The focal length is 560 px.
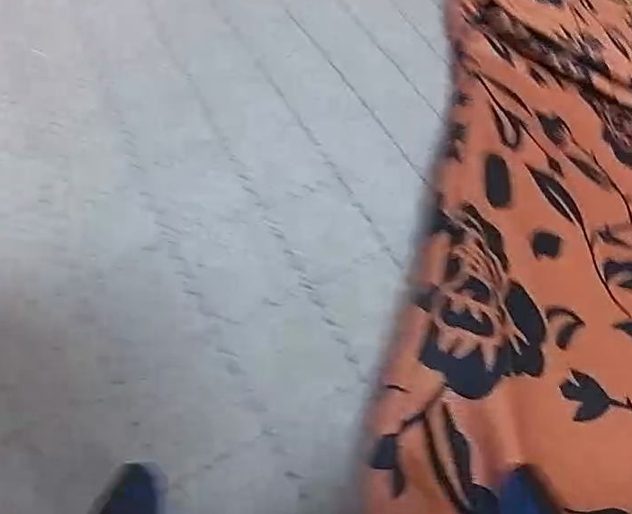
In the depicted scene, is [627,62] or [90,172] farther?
[627,62]

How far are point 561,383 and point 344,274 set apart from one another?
83 millimetres

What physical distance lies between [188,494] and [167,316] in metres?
0.054

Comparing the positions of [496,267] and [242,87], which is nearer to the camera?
[496,267]

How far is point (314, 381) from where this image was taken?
0.536ft

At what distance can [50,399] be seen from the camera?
144mm

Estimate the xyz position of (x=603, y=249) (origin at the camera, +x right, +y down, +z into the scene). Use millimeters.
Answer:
(123, -6, 216)

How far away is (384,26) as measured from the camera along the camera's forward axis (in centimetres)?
28.2

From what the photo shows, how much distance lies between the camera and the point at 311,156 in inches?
8.32

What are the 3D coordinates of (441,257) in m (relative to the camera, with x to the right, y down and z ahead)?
(0.042, 0.000, 0.184)

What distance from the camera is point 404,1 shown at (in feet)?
1.002

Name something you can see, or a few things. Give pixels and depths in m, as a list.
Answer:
- bed (58, 158): 0.187 m

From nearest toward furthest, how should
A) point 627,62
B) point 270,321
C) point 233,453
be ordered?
point 233,453
point 270,321
point 627,62

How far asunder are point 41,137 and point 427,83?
0.580 feet

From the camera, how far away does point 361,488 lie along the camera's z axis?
0.150 metres

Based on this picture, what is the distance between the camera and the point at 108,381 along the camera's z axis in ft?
0.493

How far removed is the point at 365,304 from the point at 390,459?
0.053 meters

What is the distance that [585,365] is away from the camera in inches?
7.01
